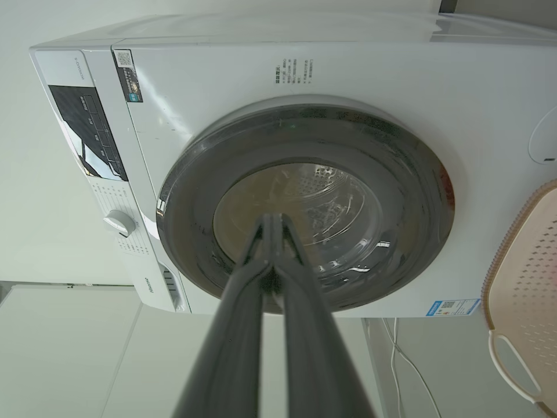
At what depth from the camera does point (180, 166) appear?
38.7 cm

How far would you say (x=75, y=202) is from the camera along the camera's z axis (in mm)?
1134

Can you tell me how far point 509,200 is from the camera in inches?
19.68

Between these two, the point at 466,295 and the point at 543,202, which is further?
the point at 466,295

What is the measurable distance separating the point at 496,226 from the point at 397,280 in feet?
0.68

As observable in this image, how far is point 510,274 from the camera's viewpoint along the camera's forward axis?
49.7cm

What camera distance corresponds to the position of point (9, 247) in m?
1.28

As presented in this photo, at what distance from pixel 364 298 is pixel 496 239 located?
279 mm

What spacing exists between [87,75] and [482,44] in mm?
506

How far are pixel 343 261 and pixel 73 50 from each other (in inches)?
22.75

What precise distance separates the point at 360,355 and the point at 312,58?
4.421 ft

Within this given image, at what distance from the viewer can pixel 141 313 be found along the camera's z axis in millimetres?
1353

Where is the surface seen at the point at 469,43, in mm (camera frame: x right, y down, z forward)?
(232, -202, 347)

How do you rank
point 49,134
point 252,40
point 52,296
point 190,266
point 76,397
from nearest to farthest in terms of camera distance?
point 252,40 → point 190,266 → point 49,134 → point 76,397 → point 52,296

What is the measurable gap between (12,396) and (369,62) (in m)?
1.68

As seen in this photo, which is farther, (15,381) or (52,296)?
(52,296)

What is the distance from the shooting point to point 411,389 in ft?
3.71

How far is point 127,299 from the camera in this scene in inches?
55.12

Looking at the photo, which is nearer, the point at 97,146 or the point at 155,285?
the point at 97,146

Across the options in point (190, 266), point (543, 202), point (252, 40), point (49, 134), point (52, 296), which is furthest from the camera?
point (52, 296)

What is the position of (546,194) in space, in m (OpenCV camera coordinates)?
(0.373, -0.021, 0.400)

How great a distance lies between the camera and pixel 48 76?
0.38 m

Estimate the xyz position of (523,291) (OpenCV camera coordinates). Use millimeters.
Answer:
(428, 145, 504)
